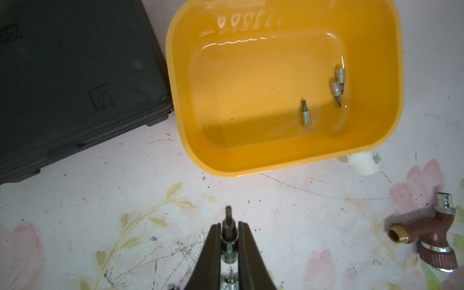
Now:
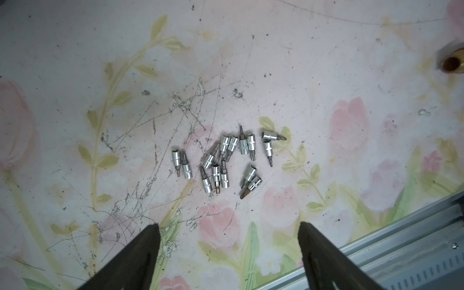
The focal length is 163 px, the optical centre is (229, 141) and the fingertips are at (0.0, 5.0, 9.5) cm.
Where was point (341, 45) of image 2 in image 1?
[315, 211]
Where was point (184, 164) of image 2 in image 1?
out of view
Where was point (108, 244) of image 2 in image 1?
out of view
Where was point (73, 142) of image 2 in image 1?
[76, 277]
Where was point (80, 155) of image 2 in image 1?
[80, 288]
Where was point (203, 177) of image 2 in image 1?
out of view
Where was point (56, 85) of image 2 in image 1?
[73, 228]
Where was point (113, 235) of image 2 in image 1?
out of view
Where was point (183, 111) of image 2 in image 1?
[183, 254]
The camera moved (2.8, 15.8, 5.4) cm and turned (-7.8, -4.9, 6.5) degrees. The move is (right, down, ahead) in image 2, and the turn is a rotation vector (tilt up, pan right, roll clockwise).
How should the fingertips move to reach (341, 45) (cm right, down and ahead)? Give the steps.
In image 1: (315, 211)
Lens distortion: small, but non-square pixels can throw off triangulation
Estimated depth ~ 19.5 cm
Right of the camera ~ 13.4 cm
Down from the camera ~ -10.8 cm
From the fingertips = (right, down, depth) - fingertips = (13.4, -10.8, 19.5) - (0.0, 5.0, 9.5) = (13.4, -15.8, 10.0) cm
Between the fingers? no
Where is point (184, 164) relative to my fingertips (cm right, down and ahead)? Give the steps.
In image 1: out of view, so can't triangulate
Estimated depth ~ 20.6 cm
Right of the camera ~ -5.7 cm
Down from the camera ~ 2.7 cm
From the fingertips = (right, down, depth) - fingertips = (-5.7, 2.7, 20.6) - (0.0, 5.0, 9.5) = (-5.7, -2.3, 11.1) cm
Between the fingers? no
